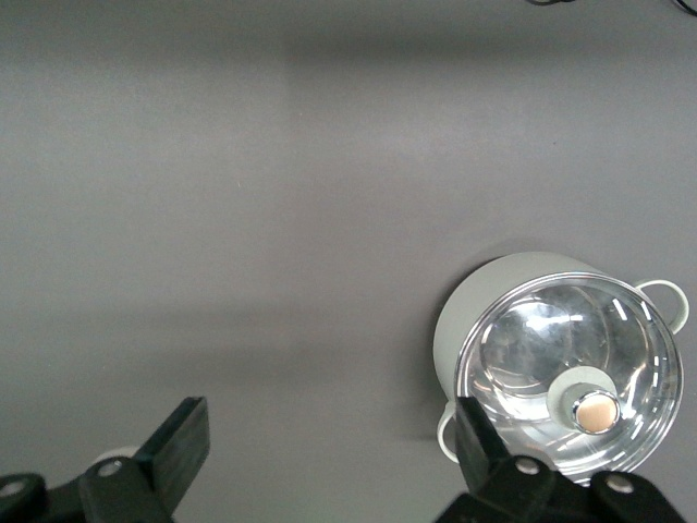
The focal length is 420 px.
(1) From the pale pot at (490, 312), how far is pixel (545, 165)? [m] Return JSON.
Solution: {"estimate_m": 0.220}
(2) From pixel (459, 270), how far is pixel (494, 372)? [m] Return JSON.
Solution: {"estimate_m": 0.139}
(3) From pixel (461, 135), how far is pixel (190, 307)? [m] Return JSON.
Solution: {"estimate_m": 0.418}
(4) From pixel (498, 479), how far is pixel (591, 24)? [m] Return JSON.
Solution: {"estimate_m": 0.583}
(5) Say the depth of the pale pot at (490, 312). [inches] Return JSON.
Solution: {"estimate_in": 17.5}
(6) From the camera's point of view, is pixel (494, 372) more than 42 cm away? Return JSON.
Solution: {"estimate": true}
